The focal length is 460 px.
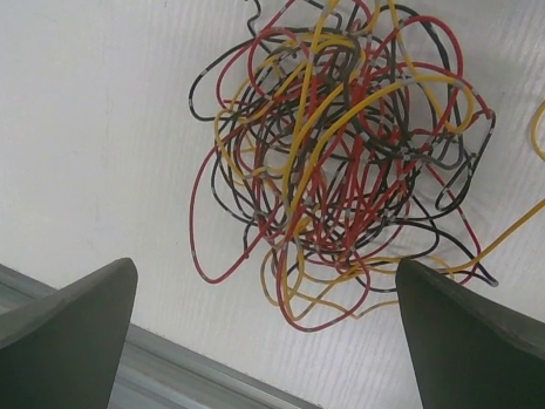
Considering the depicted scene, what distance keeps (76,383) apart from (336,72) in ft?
0.446

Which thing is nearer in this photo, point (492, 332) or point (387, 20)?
point (492, 332)

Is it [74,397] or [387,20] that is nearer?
[74,397]

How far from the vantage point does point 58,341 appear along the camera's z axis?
0.313ft

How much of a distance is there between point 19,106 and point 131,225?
9.6 centimetres

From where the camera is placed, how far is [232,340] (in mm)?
270

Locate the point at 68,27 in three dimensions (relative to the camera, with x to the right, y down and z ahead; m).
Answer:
(-0.106, -0.092, 0.239)

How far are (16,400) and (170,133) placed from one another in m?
0.175

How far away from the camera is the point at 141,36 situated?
22.7 centimetres

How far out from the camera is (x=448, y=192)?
0.659 ft

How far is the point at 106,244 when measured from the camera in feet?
0.914

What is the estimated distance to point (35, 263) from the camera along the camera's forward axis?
30.6 cm

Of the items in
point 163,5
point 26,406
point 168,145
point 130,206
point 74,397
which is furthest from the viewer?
point 130,206

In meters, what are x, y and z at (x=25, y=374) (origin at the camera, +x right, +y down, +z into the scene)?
(-0.046, 0.032, 0.082)

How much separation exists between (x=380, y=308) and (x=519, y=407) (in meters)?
0.155

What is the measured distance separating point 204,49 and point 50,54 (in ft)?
0.305

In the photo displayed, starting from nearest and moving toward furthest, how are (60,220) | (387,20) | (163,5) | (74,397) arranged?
(74,397), (387,20), (163,5), (60,220)

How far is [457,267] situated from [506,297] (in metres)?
0.026

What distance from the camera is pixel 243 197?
226mm

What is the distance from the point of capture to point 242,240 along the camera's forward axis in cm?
24.5

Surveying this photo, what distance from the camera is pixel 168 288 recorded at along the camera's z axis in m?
0.274

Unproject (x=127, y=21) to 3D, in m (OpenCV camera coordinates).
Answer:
(-0.072, -0.090, 0.227)
